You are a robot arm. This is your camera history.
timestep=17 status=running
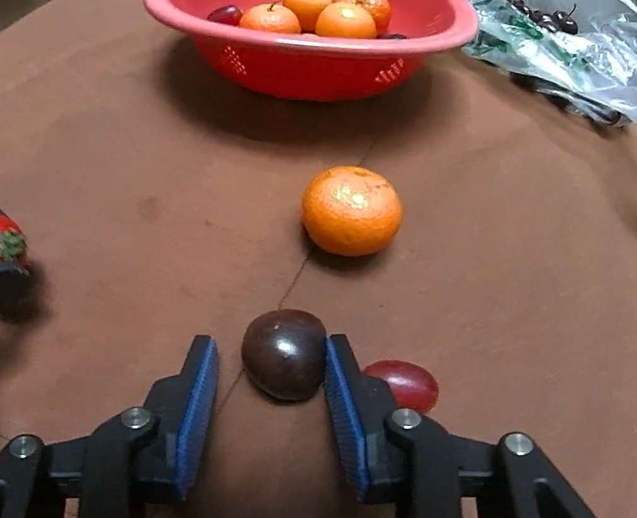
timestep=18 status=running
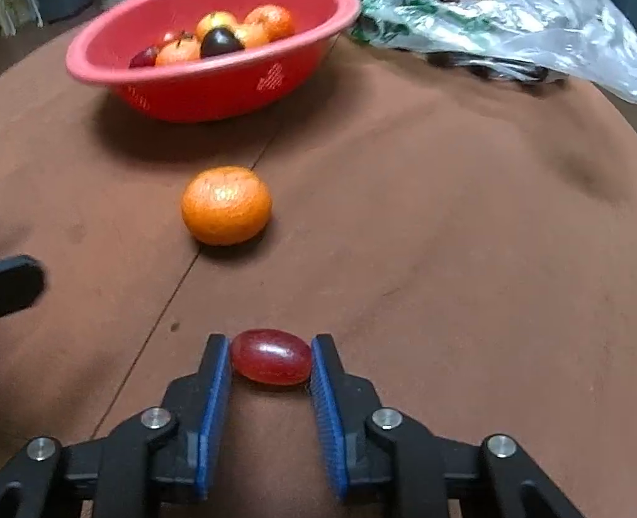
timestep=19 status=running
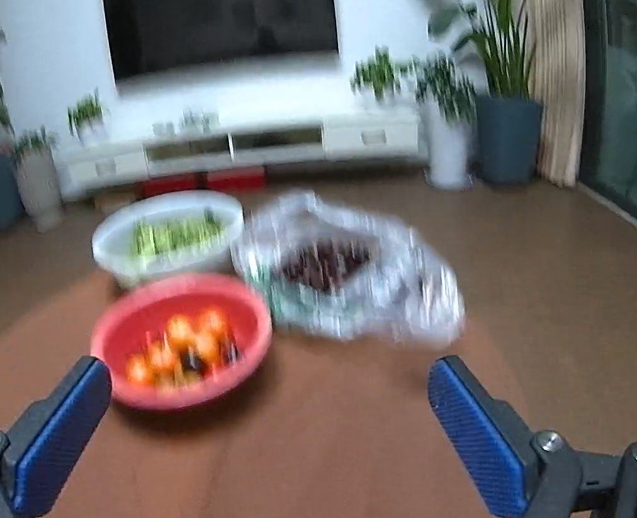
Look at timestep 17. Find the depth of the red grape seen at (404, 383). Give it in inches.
It's roughly 4.5in from the lens.
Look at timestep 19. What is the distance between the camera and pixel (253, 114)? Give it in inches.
I'd estimate 82.7in.
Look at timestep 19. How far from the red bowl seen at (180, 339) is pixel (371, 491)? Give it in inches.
9.8in or so.
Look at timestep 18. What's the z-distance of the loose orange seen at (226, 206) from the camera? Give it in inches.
Looks like 5.5in.
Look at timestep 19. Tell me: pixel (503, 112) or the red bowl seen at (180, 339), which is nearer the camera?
The red bowl seen at (180, 339), by the look of it.
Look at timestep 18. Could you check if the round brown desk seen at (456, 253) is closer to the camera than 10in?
yes
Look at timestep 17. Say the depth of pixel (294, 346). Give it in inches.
That's 4.4in.
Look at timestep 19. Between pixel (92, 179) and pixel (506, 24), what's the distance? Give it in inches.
Estimated: 98.5in.
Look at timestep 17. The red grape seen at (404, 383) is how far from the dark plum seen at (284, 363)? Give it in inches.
Around 1.5in.
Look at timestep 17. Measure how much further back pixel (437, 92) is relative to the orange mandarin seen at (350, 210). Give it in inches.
My estimate is 3.6in.
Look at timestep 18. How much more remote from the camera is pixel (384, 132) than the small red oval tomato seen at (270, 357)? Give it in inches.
Looks like 3.5in.
